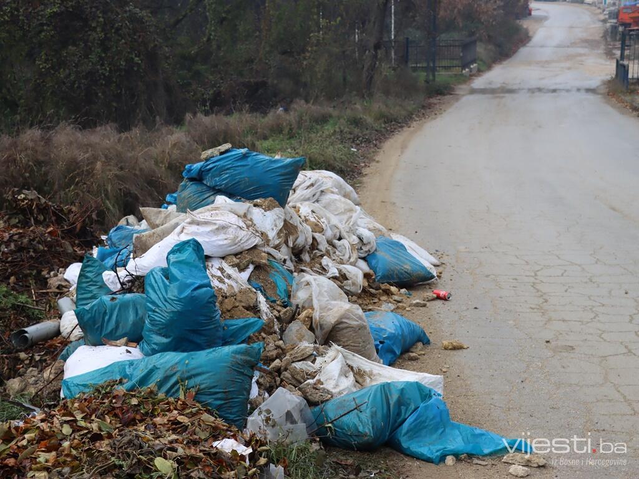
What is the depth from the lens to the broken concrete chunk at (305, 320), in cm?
462.1
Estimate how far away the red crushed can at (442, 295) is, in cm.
610.9
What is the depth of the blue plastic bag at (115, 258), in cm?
535.2
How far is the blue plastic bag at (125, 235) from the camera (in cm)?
602.3
